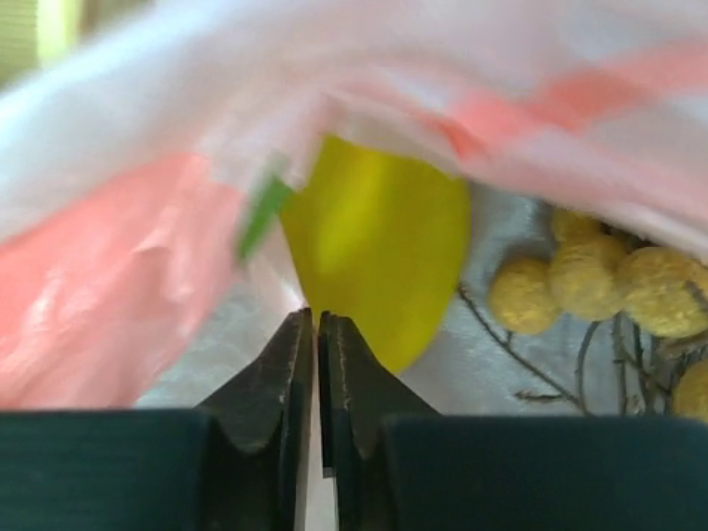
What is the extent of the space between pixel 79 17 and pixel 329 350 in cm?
12.5

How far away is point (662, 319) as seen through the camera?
0.16 metres

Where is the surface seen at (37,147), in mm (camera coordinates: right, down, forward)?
(-76, -28, 136)

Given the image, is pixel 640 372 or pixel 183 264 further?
pixel 640 372

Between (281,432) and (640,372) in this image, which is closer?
(281,432)

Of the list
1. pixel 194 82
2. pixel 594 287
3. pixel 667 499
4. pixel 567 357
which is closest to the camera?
pixel 667 499

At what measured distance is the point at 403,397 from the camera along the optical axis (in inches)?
3.58

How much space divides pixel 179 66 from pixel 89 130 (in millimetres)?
27

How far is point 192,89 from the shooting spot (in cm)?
13.9

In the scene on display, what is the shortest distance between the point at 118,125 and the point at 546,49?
0.11 meters

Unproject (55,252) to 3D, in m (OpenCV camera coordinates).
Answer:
(-0.080, -0.004, 0.152)

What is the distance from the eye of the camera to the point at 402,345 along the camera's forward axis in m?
0.20

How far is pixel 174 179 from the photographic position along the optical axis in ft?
0.50

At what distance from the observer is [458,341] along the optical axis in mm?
209

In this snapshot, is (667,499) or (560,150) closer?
(667,499)

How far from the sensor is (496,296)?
0.626ft

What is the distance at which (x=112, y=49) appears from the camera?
0.437 ft

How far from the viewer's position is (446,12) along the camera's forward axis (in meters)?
0.15

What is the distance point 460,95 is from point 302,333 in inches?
3.06

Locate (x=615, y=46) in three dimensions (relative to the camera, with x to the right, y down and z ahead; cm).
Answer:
(7.1, -5.9, 15.9)

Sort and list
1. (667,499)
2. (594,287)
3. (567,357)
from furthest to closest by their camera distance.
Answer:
(567,357), (594,287), (667,499)

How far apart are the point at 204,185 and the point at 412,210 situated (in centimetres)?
6.9
